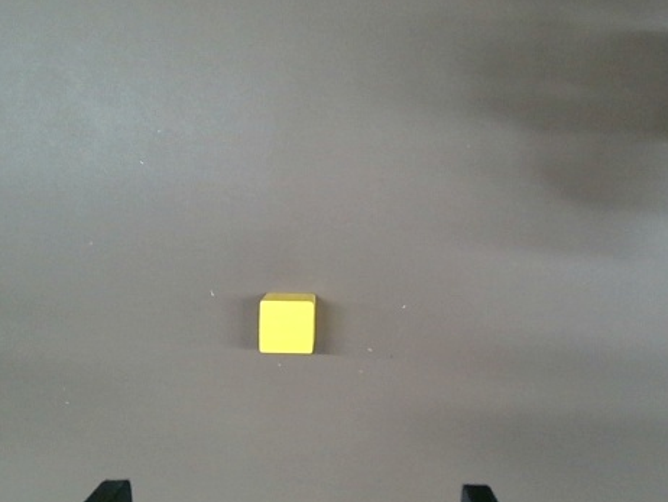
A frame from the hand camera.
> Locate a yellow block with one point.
(288, 321)
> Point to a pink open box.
This image doesn't seem to have a pink open box in it.
